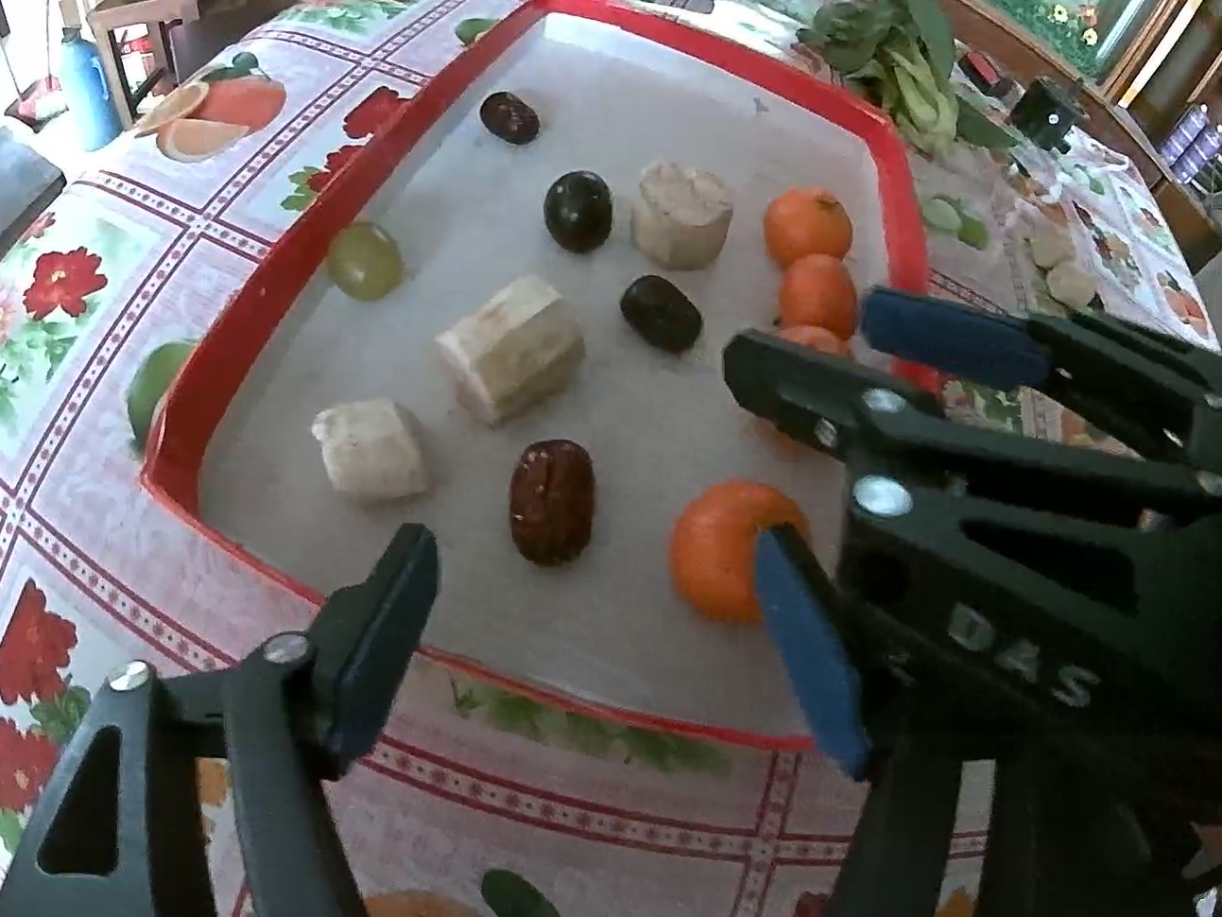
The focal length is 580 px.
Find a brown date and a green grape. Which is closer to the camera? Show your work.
Brown date: at (553, 490), depth ≈ 13.7 cm
Green grape: at (364, 264), depth ≈ 16.3 cm
Comparison: 13.7 < 16.3
Closer to the camera: brown date
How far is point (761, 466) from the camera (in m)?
0.173
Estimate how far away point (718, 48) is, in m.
0.264
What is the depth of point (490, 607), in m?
0.137
